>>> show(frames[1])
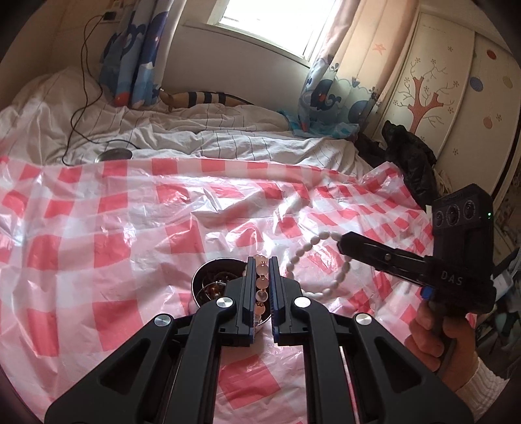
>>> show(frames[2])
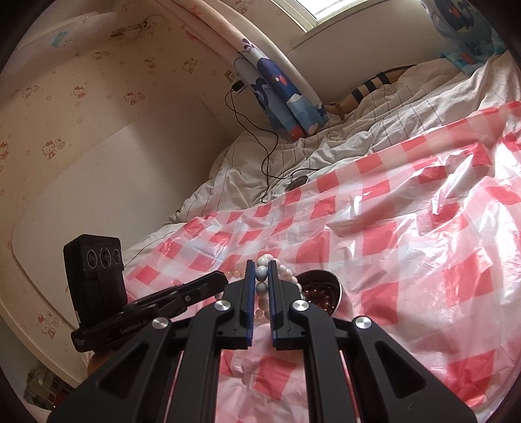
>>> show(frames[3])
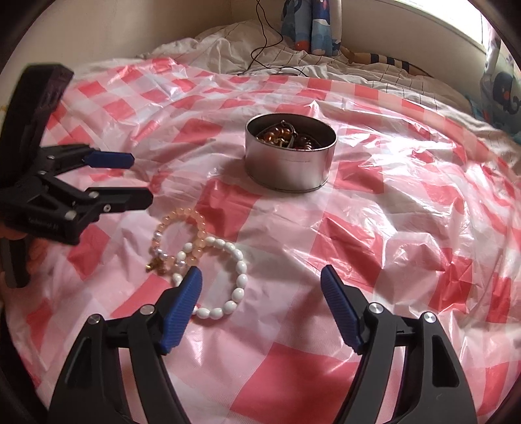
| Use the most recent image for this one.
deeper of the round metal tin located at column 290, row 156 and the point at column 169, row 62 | the point at column 169, row 62 |
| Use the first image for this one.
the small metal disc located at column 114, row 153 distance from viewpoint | 375 mm |
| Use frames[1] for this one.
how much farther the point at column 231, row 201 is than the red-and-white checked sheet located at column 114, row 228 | 139 mm |
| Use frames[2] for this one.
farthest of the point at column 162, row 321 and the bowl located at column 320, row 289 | the bowl located at column 320, row 289 |
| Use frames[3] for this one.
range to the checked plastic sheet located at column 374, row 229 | 149 mm |
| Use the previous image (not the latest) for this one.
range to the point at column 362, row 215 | 294 mm |
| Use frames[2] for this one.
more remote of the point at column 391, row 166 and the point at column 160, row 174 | the point at column 160, row 174 |
